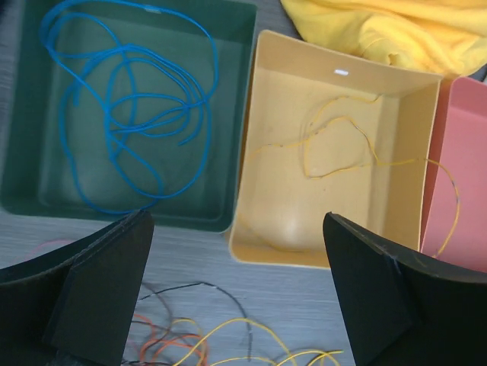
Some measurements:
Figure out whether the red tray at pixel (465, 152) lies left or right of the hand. right
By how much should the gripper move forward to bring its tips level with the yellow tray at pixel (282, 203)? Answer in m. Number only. 0.106
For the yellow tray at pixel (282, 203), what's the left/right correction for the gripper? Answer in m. 0.045 to the right
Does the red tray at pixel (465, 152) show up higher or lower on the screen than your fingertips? higher
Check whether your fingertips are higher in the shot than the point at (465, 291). yes
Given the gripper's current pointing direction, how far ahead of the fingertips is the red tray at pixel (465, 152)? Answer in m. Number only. 0.175
